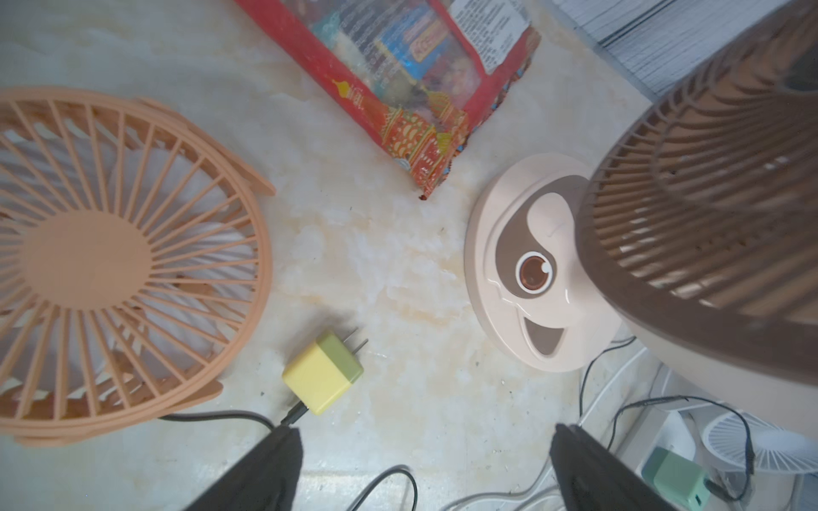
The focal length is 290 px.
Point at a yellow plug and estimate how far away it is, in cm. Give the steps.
Location: (323, 376)
Edges: (302, 350), (342, 394)
Apparent span = sqrt((342 - 302)**2 + (394 - 350)**2) = 59 px
Physical span ~ 4.0 cm
Distance = focal length * physical span / apparent span = 290 * 4.0 / 59 = 19.7 cm
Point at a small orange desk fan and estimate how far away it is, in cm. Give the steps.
Location: (88, 265)
Edges: (137, 100), (137, 422)
Apparent span = 422 - 100 = 322 px
Physical span ~ 15.1 cm
Distance = focal length * physical span / apparent span = 290 * 15.1 / 322 = 13.6 cm
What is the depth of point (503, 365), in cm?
28.1
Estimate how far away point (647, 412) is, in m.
0.356
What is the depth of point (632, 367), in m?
0.355
